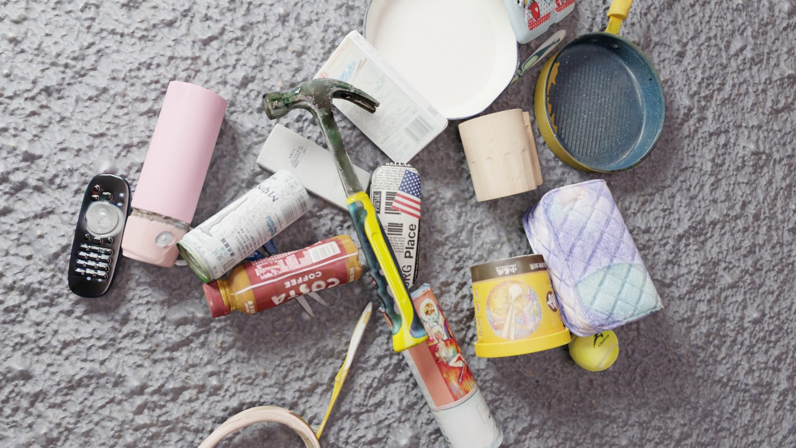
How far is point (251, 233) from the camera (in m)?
0.608
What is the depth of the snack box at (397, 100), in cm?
69.6
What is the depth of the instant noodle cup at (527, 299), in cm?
72.2
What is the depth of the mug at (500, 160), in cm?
75.2
